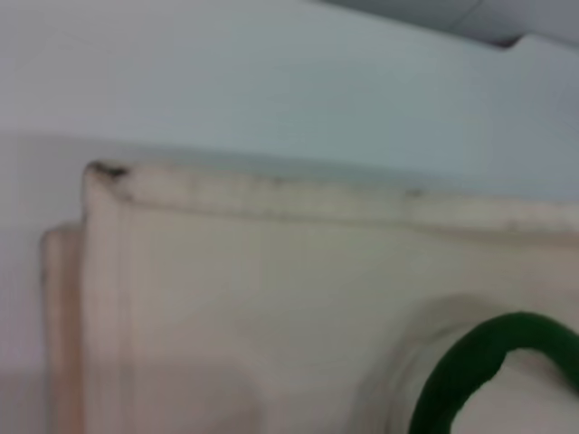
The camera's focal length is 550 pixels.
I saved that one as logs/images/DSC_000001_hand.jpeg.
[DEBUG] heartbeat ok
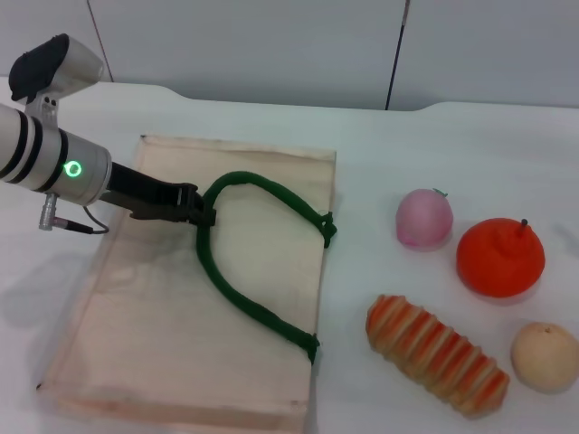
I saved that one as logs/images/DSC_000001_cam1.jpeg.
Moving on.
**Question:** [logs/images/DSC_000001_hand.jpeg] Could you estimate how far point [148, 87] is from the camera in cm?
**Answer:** 24.0cm.

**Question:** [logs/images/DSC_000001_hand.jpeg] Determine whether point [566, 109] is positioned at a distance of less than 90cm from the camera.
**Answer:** Yep.

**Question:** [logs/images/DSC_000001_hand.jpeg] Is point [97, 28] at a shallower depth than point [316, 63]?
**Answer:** Yep.

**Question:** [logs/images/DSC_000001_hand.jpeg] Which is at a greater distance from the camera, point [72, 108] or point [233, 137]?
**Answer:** Point [233, 137].

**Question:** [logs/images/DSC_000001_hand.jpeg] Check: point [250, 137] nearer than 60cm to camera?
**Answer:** Yep.

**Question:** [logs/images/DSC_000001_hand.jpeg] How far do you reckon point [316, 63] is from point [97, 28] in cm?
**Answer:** 11.8cm.

